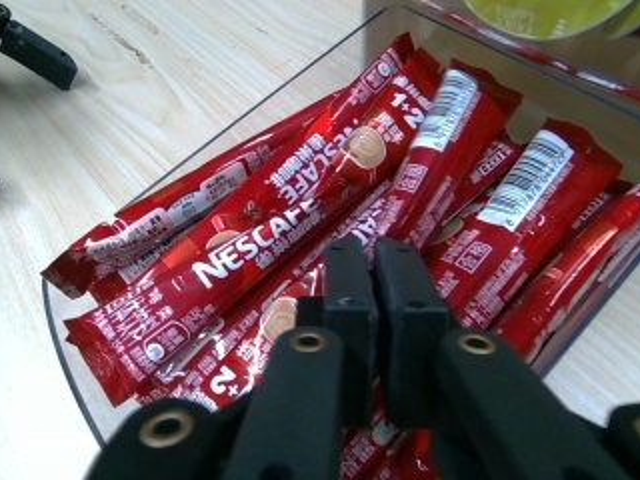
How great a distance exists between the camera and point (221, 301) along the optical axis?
121mm

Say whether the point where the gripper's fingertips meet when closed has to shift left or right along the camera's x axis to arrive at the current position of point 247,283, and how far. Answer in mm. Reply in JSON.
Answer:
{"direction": "left", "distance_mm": 30}

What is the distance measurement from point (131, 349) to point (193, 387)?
0.065 ft

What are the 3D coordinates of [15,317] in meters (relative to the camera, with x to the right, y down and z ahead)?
(-0.136, 0.034, 0.193)

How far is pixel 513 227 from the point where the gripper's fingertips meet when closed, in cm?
4.5

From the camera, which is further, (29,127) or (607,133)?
(29,127)

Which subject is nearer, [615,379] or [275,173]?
[275,173]

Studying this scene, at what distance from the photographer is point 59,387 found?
0.174 meters

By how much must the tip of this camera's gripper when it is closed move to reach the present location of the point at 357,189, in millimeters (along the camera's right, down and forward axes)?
(2, -24, 22)

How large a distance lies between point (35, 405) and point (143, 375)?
9.0 centimetres

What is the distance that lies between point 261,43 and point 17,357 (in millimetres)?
242

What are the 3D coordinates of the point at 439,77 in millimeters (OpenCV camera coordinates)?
(43, -59, 157)

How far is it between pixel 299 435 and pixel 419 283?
41 mm

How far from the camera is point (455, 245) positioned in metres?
0.121

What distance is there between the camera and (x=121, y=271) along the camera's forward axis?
14.0 cm

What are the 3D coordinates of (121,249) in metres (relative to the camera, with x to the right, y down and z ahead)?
(-0.060, 0.003, 0.131)

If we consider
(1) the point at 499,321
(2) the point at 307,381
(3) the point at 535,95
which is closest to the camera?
(2) the point at 307,381

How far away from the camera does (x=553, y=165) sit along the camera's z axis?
0.403 ft

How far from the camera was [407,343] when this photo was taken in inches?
2.95

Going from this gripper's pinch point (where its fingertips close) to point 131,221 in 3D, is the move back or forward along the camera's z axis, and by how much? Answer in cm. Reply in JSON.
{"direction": "forward", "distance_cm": 1.9}

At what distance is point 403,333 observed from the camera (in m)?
0.075

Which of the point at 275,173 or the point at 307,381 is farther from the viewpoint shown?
the point at 275,173

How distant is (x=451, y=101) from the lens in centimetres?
13.6

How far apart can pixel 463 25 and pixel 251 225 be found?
9.2 centimetres

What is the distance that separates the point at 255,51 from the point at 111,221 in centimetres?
21.3

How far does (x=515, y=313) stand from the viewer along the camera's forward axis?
0.352 feet

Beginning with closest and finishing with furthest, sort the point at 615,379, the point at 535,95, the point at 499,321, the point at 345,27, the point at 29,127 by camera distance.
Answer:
the point at 499,321, the point at 535,95, the point at 615,379, the point at 29,127, the point at 345,27
